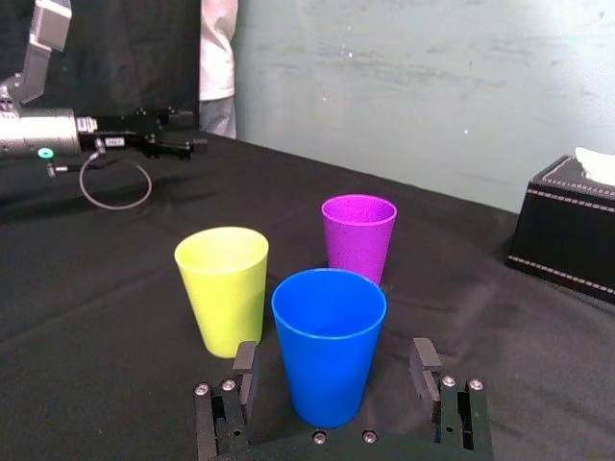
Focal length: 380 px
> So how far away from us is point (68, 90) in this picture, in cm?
roughly 76.5 centimeters
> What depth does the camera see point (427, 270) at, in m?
roughly 0.386 meters
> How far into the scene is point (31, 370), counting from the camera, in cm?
roughly 26.8 centimeters
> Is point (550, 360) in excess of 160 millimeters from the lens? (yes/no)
yes
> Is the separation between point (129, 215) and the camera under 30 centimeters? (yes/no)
no
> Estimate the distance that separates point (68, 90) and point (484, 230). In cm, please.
roughly 82.3 centimeters
